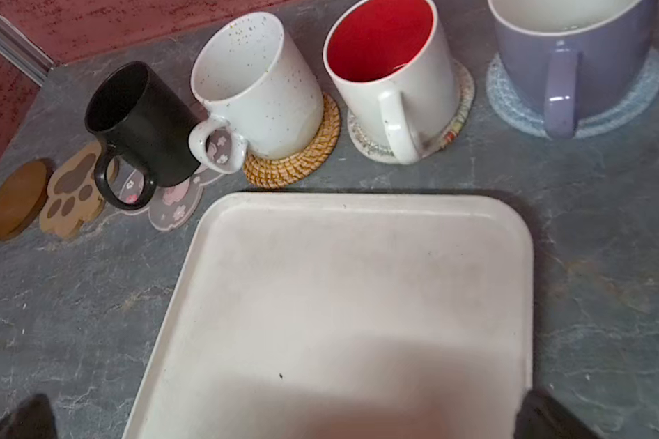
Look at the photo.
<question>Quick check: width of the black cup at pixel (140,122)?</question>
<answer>About 9.2 centimeters.</answer>
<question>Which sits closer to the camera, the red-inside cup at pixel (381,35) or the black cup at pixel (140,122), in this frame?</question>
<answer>The red-inside cup.</answer>
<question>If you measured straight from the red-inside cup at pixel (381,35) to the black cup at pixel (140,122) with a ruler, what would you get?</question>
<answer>About 22.2 centimeters.</answer>
